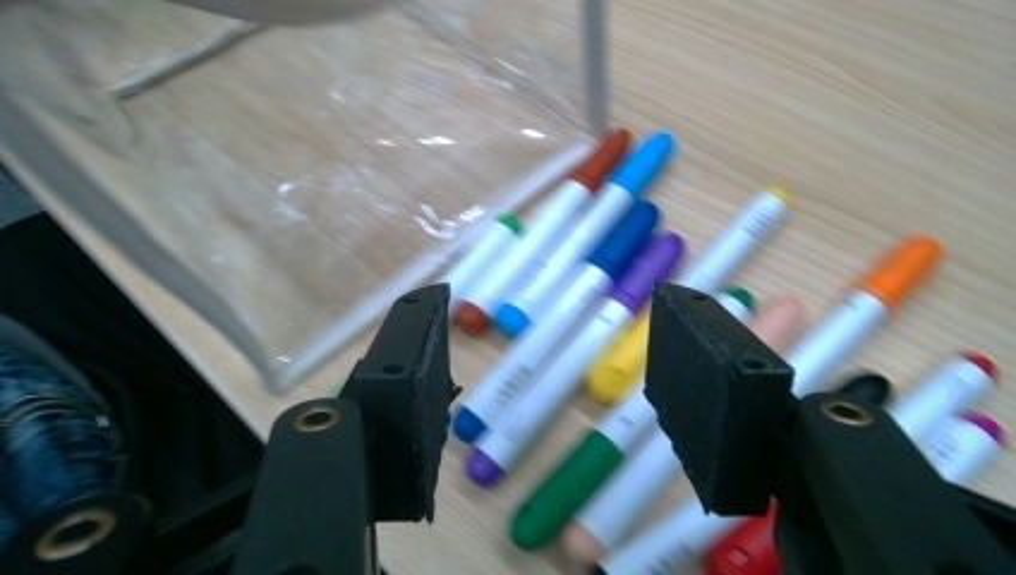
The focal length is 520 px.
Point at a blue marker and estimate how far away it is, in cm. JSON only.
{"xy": [564, 317], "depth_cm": 21.3}
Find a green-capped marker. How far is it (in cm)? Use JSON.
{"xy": [576, 487], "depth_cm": 18.0}
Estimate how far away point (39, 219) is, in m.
0.36
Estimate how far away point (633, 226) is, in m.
0.23
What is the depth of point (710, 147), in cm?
27.7
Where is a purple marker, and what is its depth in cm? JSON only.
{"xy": [576, 360], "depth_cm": 20.3}
